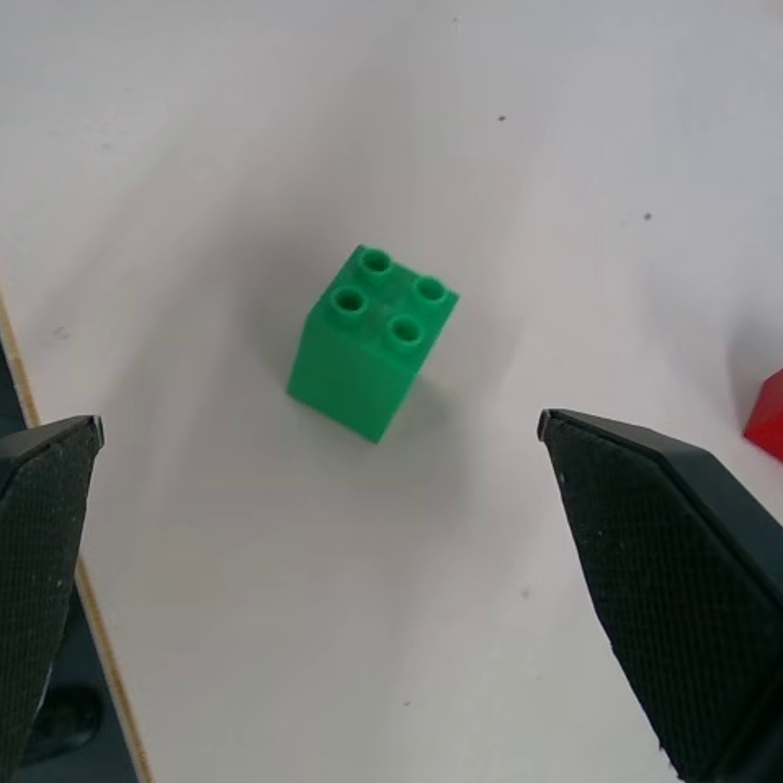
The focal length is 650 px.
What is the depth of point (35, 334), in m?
0.190
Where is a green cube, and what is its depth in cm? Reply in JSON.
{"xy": [373, 327], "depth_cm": 16.3}
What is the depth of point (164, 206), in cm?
22.6
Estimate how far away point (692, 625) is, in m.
0.069
